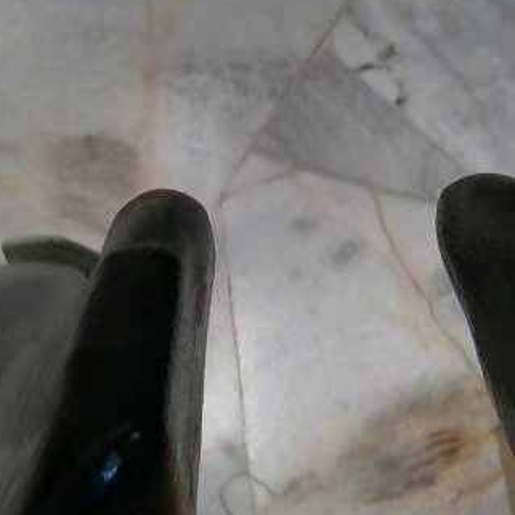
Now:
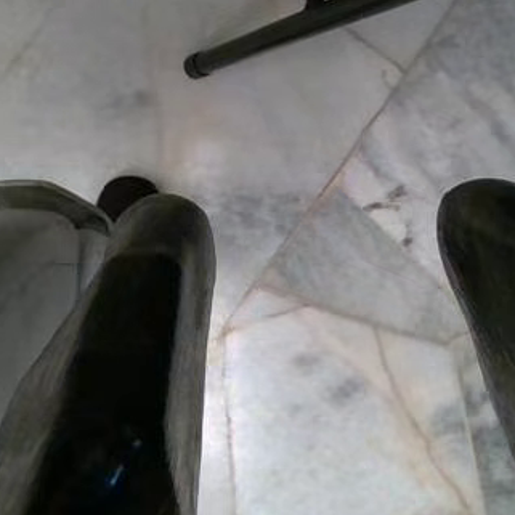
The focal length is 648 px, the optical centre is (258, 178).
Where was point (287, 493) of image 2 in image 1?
[293, 359]
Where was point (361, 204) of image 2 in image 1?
[352, 66]
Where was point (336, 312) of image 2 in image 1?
[332, 175]
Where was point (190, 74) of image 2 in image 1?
out of view
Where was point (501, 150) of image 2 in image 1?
[489, 6]
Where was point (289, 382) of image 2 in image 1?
[288, 247]
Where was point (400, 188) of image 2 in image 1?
[390, 48]
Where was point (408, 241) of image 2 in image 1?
[400, 100]
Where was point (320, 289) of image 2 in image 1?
[315, 153]
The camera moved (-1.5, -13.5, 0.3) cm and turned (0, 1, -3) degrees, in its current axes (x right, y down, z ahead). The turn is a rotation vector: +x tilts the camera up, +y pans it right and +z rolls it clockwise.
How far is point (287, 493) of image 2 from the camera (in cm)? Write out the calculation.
In image 1: (293, 359)
Lens distortion: small
Without the rotation = (293, 359) rotated by (0, -1, 3) degrees = (272, 360)
Shift in y = 360 − 493 = -133 px
Pixels from centre = 360 − 178 = 182 px
Depth = (focal length × move down − pixels from centre × move ahead) / shift = (648 × (-13.5) − 182 × 0.3) / (-133) = (-8748 − 54.6) / (-133) = -8802.6 / (-133) = 66.2 cm
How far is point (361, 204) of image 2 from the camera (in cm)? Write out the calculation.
In image 1: (352, 66)
Lens distortion: small
Without the rotation = (352, 66) rotated by (0, -1, 3) degrees = (346, 71)
Shift in y = 71 − 204 = -133 px
Pixels from centre = 71 − 178 = -107 px
Depth = (focal length × move down − pixels from centre × move ahead) / shift = (648 × (-13.5) − (-107) × 0.3) / (-133) = (-8748 − (-32.1)) / (-133) = -8715.9 / (-133) = 65.5 cm
